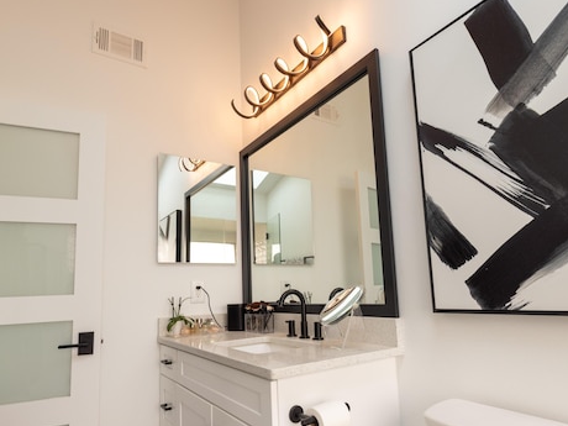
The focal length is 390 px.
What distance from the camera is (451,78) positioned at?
1.31 meters

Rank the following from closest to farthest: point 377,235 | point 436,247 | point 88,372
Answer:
point 436,247 < point 377,235 < point 88,372

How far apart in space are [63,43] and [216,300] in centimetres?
165

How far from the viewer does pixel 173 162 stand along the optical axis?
2.34 meters

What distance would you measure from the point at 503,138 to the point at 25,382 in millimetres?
2148

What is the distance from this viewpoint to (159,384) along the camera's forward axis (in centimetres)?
207

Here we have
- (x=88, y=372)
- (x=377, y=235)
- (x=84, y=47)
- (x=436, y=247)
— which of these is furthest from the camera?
(x=84, y=47)

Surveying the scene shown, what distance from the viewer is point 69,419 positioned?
1.80m

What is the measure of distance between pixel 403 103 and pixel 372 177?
308mm

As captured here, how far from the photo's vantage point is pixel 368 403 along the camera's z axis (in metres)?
1.35

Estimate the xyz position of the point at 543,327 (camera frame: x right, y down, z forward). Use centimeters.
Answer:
(70, 31, 105)

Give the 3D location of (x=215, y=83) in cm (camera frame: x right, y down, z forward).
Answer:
(-46, -86, 263)

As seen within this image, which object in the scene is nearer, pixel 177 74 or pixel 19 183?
pixel 19 183

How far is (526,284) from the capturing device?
1.07m

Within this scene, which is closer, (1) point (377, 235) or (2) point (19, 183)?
(1) point (377, 235)

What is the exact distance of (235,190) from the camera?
8.30 ft

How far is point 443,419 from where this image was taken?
105 centimetres

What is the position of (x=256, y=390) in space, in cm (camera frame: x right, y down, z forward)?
(-9, 56, 123)

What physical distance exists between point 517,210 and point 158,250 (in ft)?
5.77

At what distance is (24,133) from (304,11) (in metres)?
1.57

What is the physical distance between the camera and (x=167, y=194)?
2273 millimetres

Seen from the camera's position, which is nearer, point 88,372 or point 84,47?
point 88,372

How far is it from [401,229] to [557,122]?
60cm
